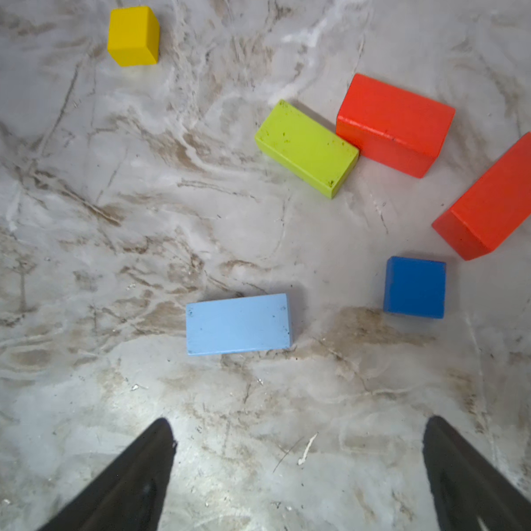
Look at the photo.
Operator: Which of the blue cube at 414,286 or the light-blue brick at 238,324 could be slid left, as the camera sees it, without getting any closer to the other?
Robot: the light-blue brick
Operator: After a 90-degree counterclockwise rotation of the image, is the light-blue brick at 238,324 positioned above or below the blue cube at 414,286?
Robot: below
